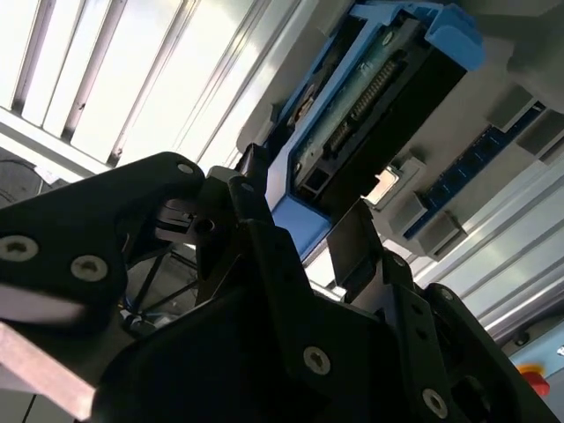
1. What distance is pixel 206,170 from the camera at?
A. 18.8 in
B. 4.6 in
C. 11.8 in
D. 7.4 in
C
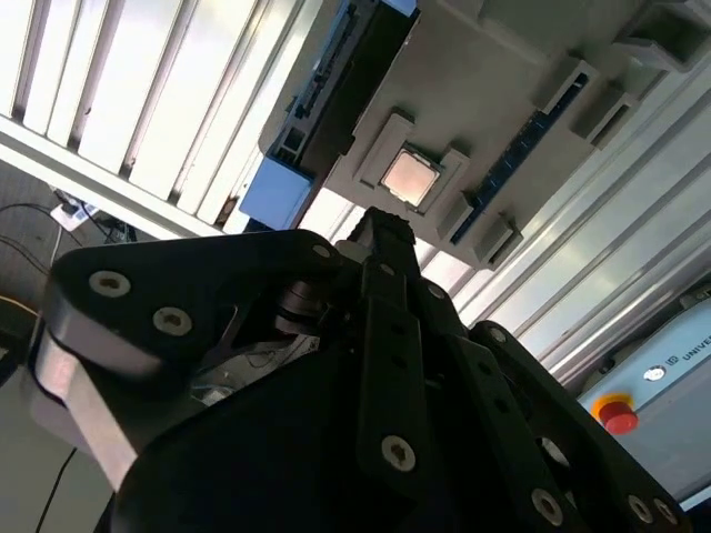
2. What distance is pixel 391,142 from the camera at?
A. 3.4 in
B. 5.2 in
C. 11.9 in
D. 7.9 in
C
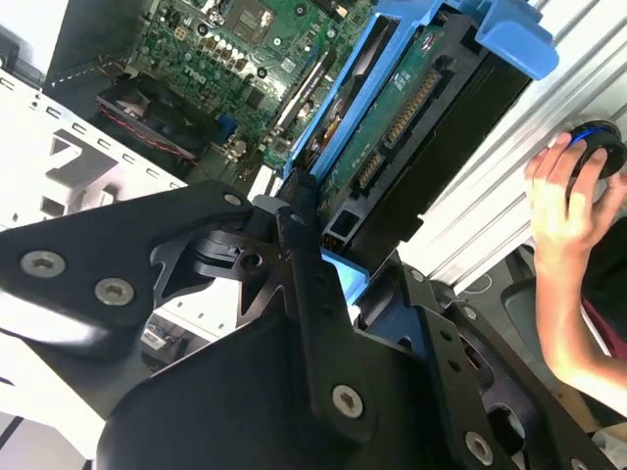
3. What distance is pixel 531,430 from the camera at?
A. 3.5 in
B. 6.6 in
A
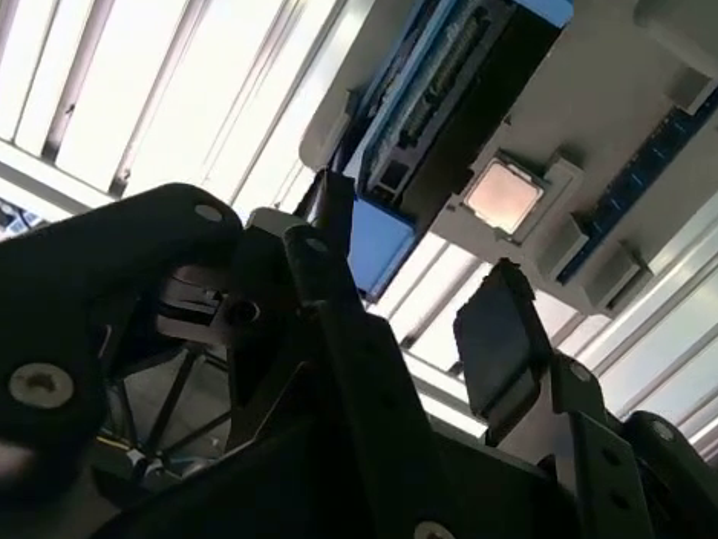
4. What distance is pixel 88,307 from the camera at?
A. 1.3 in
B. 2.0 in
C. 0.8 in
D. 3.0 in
D
